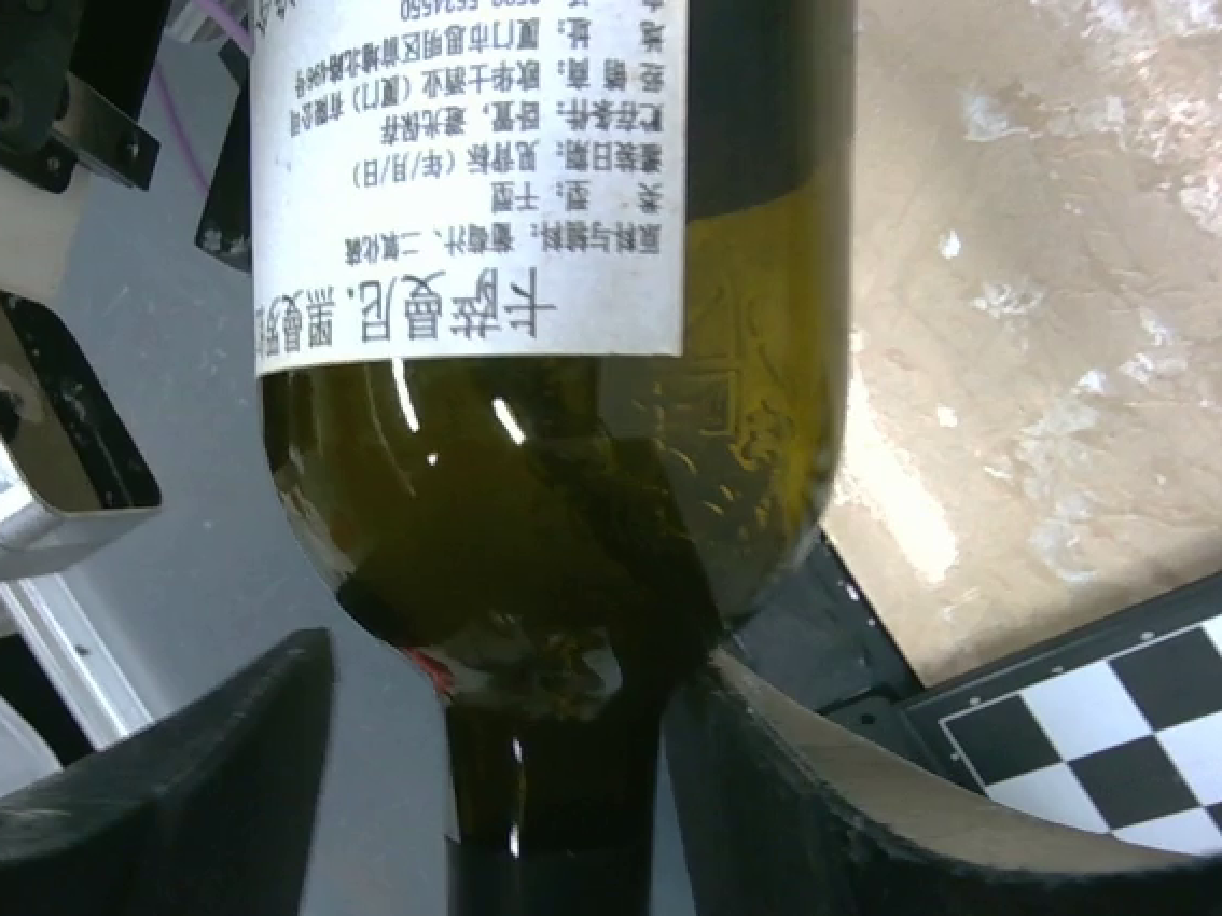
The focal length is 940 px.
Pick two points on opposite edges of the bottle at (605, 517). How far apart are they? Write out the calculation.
Real span: about 6.0 cm
Endpoints: (289, 517), (815, 517)
Span in the image = 815 - 289 = 526 px
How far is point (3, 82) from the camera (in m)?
0.114
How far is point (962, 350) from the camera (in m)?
0.386
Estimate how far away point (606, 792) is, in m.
0.115
